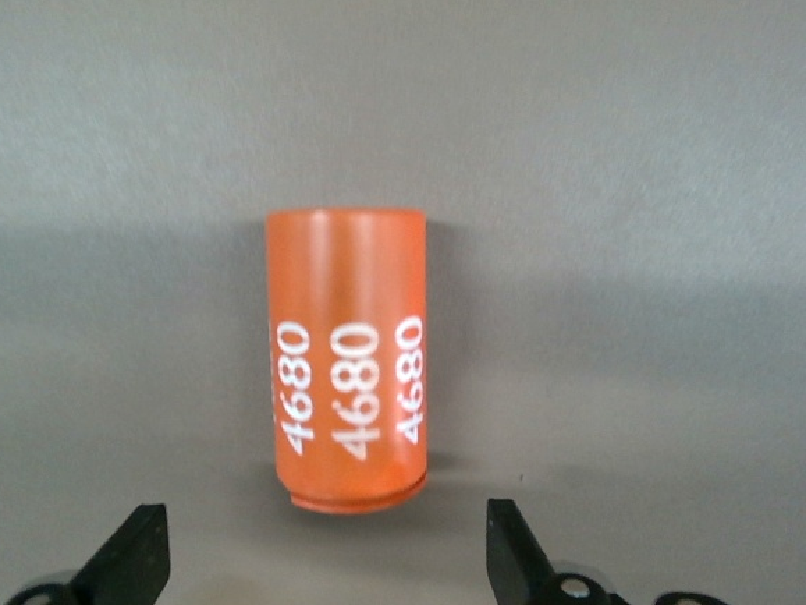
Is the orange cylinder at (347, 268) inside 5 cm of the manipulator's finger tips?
No
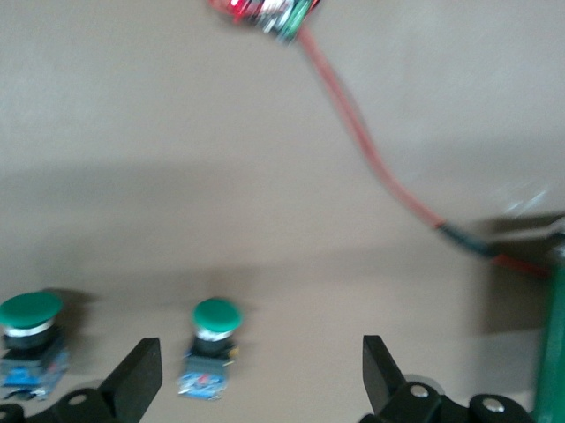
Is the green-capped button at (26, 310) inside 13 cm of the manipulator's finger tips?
No
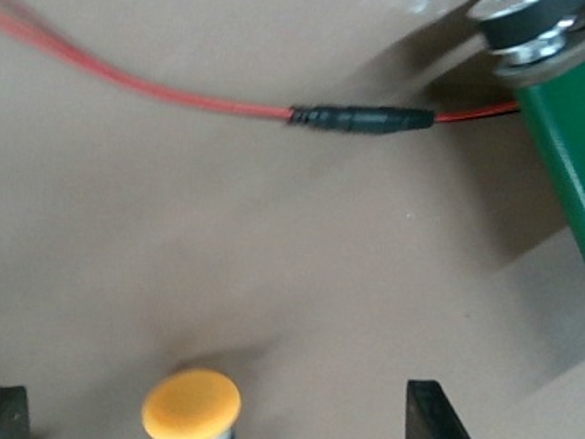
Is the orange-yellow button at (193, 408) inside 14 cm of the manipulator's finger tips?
Yes
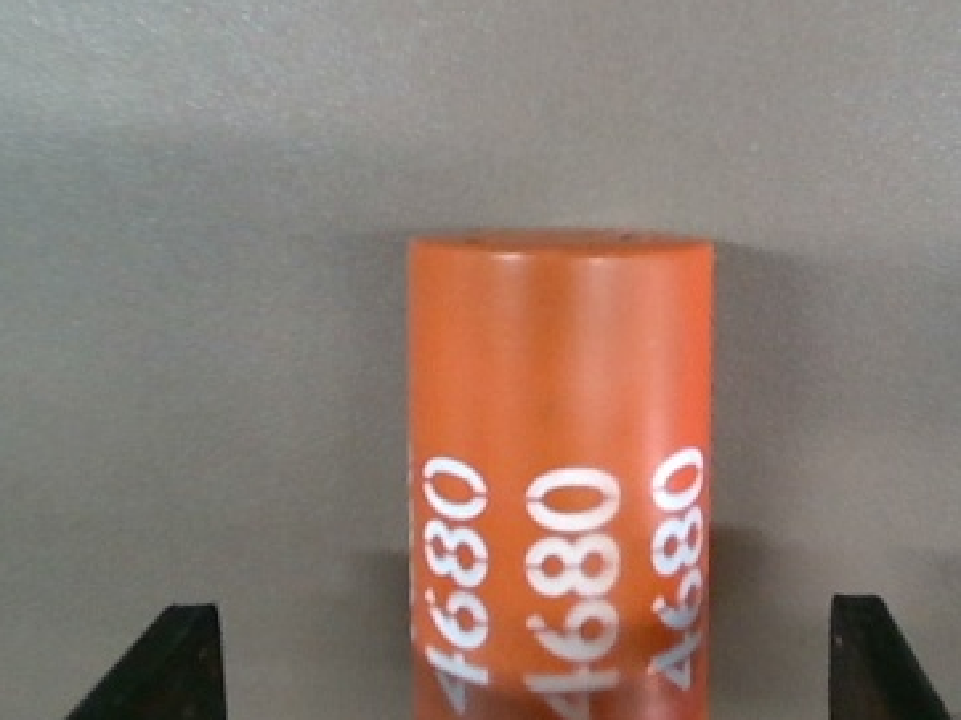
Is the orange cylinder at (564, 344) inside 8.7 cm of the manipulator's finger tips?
Yes
